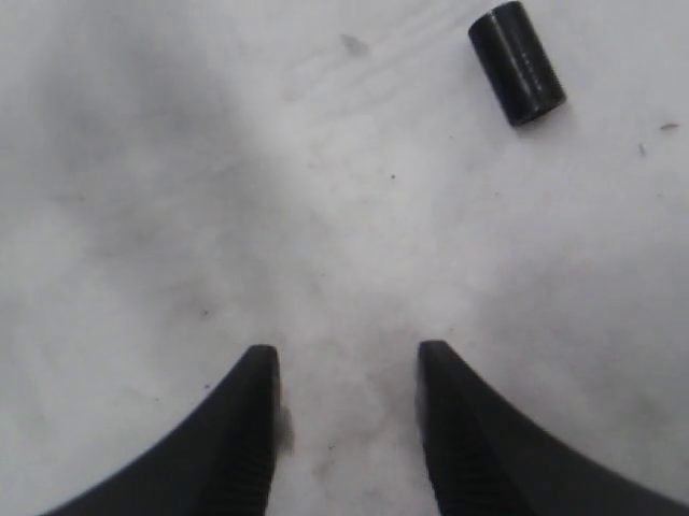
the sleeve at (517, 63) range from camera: 16 centimeters.
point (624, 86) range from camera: 16 centimeters.
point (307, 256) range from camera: 19 centimeters.
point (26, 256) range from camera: 22 centimeters.
